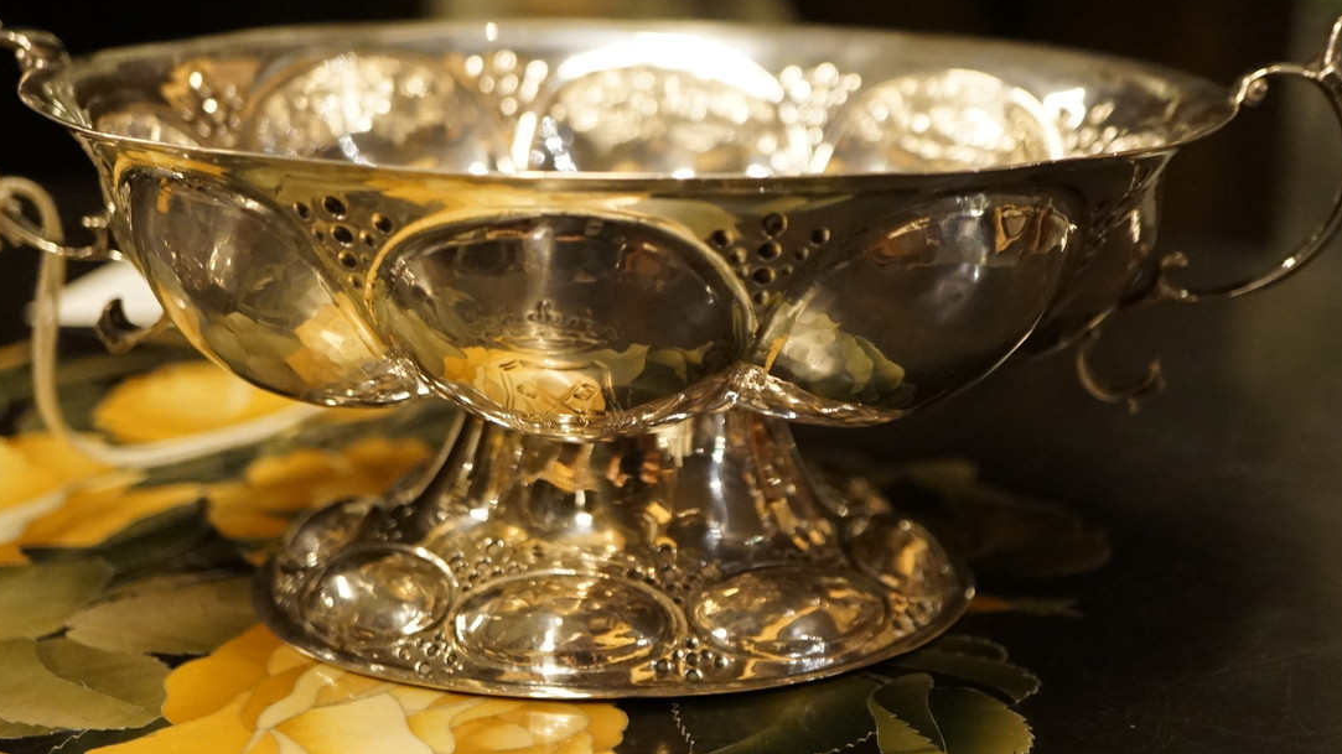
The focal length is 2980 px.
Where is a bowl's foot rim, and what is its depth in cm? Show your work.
Position in the image: (612, 572)
Endpoints: (260, 577), (957, 566)
Span in the image = sqrt((957 - 260)^2 + (577 - 566)^2) = 697 px
Physical span: about 10.6 cm
Distance = focal length * physical span / span in the image = 2980 * 10.6 / 697 = 45.3 cm
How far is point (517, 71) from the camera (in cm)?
56.2
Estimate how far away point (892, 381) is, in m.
0.426
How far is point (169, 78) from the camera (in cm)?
50.6
